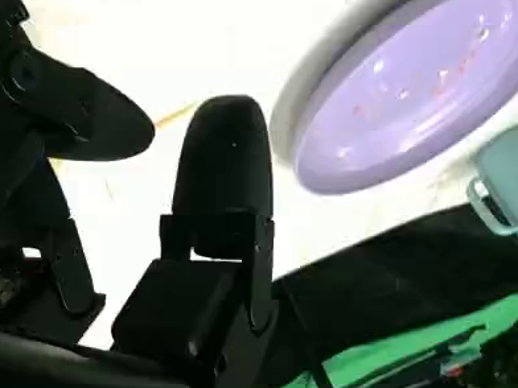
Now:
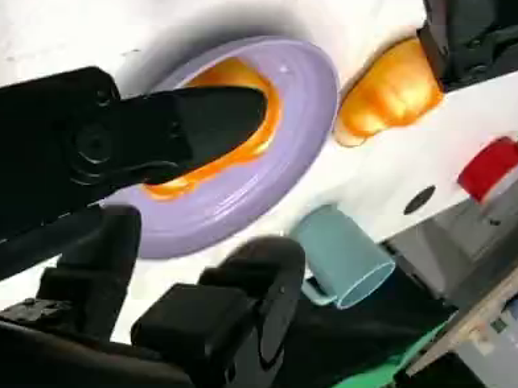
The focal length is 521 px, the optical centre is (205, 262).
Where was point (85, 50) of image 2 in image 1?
[301, 10]
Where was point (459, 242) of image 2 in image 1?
out of view
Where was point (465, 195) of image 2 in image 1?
out of view
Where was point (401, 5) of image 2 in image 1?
out of view
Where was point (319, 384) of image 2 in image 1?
[479, 299]
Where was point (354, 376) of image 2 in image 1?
out of view
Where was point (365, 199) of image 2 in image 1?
out of view
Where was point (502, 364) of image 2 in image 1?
out of view
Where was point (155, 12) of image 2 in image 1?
out of view
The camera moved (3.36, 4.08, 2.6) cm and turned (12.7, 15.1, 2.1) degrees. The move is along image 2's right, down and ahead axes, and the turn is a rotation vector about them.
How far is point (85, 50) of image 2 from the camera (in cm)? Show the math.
Match in image 1: (301, 10)
Lens distortion: small
Corrected for the turn = (301, 10) rotated by (-12.7, -15.1, -2.1) degrees = (154, 142)
Parallax in y = 142 - 50 = 92 px
Pixels from centre = 142 - 262 = -120 px
Depth = (focal length * move down - pixels from centre * move ahead) / parallax = (521 * 4.08 - (-120) * 2.6) / 92 = (2125.68 - (-312)) / 92 = 2437.68 / 92 = 26.5 cm
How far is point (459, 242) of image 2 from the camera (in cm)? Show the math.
Match in image 1: out of view, so can't triangulate
Depth ~ 186.1 cm
